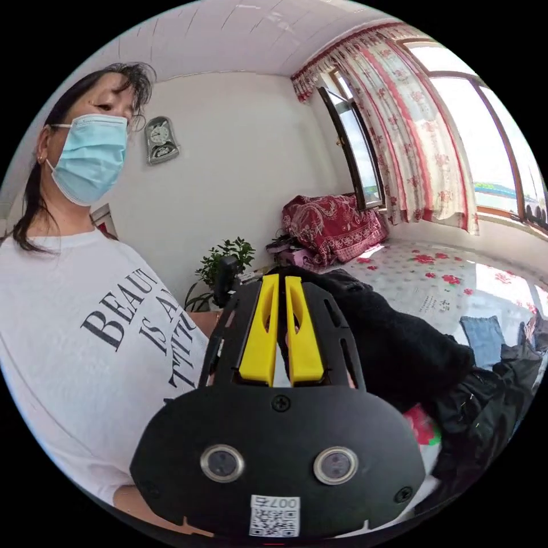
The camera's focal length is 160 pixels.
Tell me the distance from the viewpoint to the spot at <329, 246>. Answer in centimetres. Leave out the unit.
149.4
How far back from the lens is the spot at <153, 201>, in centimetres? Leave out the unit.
128.1
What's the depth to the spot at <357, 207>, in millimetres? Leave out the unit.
1622
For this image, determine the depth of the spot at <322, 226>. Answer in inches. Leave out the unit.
57.7
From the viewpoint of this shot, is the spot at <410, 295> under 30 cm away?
no
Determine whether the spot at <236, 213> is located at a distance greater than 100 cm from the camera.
yes
